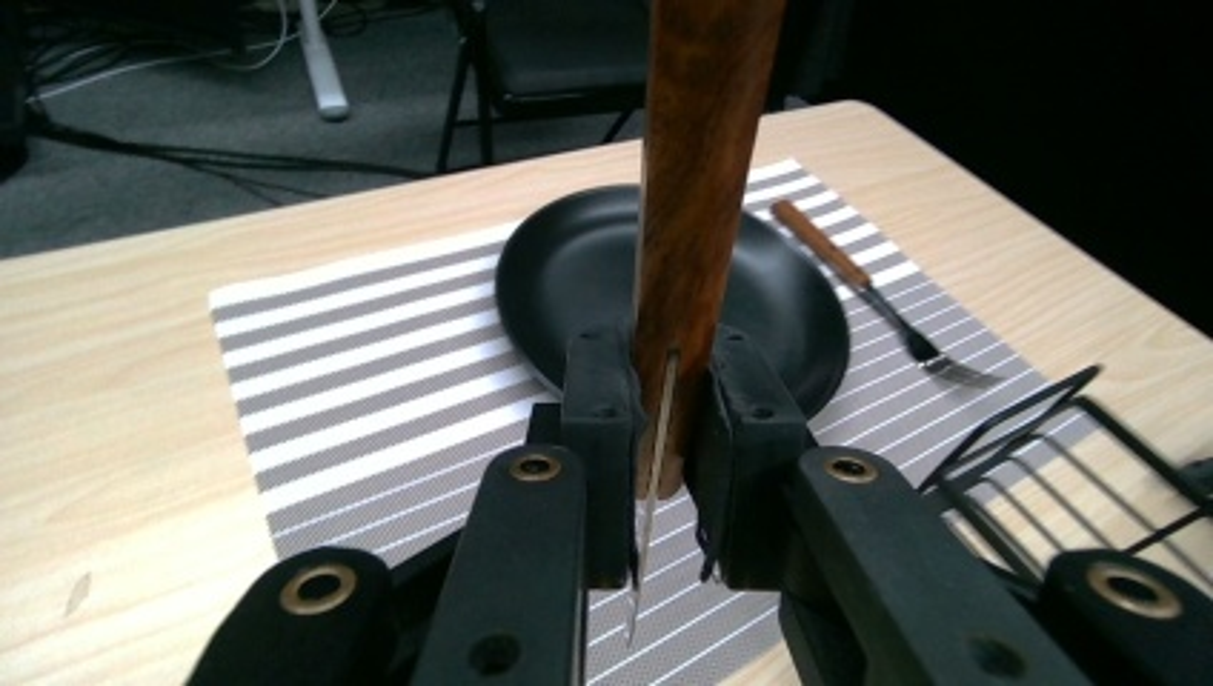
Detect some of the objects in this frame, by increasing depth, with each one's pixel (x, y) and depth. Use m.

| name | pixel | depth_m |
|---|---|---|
| striped placemat | [376, 393] | 0.325 |
| black wire rack | [1051, 473] | 0.353 |
| black plate | [567, 270] | 0.390 |
| fork with wooden handle | [934, 361] | 0.397 |

